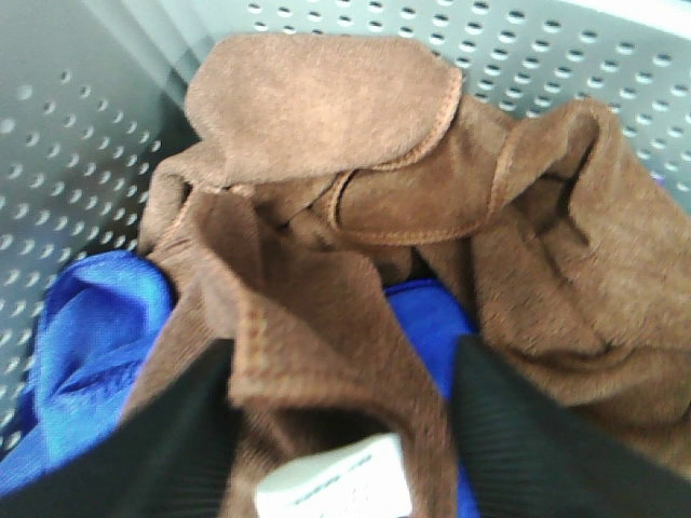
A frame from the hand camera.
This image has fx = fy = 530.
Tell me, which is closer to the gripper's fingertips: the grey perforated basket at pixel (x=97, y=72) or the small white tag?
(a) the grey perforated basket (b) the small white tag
(b) the small white tag
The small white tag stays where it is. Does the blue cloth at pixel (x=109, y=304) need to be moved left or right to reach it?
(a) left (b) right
(b) right
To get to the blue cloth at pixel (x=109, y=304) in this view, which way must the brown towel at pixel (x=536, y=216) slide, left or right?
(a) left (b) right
(a) left
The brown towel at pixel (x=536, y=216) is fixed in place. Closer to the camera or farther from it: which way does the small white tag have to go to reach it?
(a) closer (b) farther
(b) farther
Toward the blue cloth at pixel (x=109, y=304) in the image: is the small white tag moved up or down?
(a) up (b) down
(a) up
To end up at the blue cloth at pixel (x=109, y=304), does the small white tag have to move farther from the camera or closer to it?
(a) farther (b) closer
(a) farther
